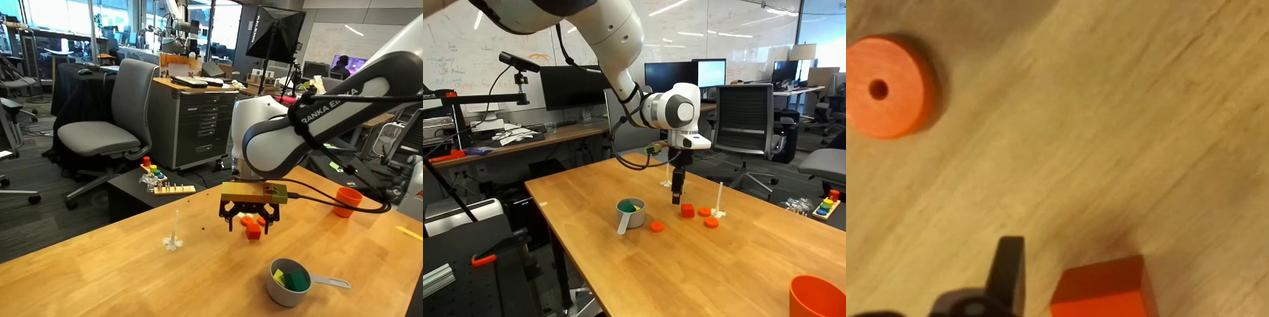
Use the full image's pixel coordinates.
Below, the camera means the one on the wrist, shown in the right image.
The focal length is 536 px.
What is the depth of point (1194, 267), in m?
0.200
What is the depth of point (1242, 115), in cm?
18.2
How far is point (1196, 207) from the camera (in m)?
0.194
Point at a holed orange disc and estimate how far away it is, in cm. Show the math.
Location: (893, 93)
Endpoints: (872, 37), (900, 137)
Apparent size = sqrt((900 - 872)^2 + (137 - 37)^2) = 104 px
Physical size: about 3.5 cm
Depth = focal length * physical size / apparent size = 536 * 3.5 / 104 = 18.0 cm
